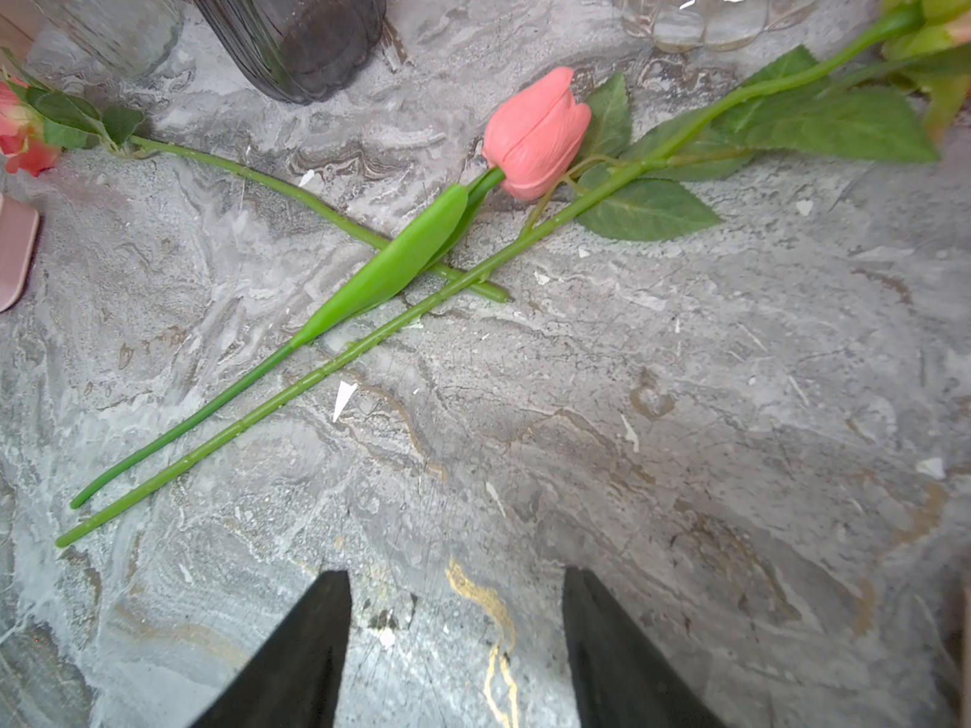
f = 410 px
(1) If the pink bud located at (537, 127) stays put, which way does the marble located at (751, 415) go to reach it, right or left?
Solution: left
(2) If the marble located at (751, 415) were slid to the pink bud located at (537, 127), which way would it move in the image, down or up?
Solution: up
